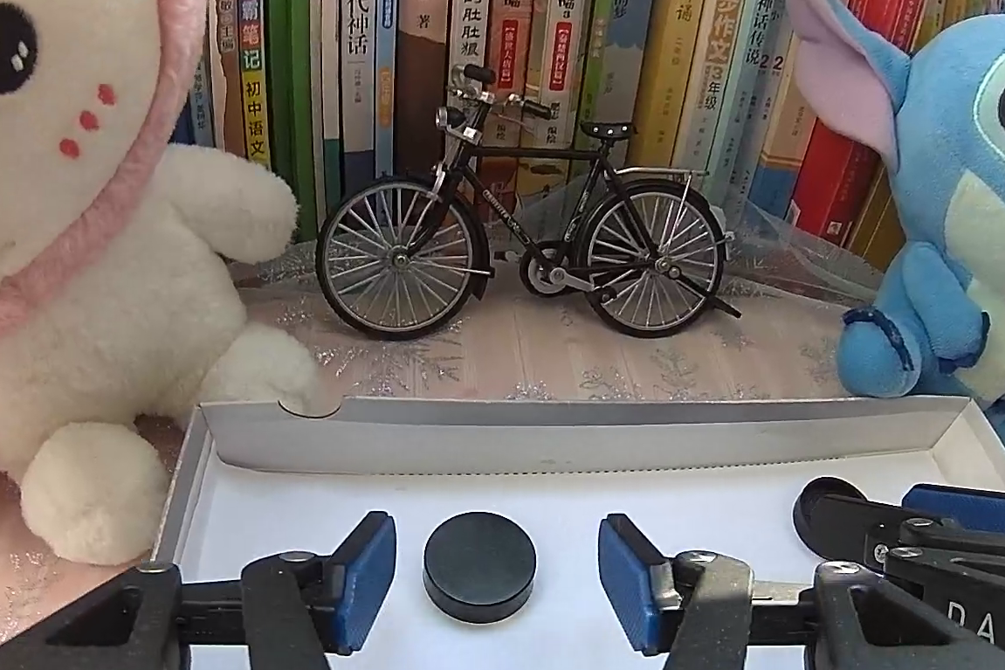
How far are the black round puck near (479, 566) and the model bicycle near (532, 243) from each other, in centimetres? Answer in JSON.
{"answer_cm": 14.3}
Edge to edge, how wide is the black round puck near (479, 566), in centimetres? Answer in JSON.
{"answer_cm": 3.3}
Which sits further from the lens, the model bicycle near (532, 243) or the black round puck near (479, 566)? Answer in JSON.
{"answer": "model bicycle"}
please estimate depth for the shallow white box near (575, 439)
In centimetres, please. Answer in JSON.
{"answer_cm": 21.2}
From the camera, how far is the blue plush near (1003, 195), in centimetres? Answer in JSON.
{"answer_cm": 17.6}
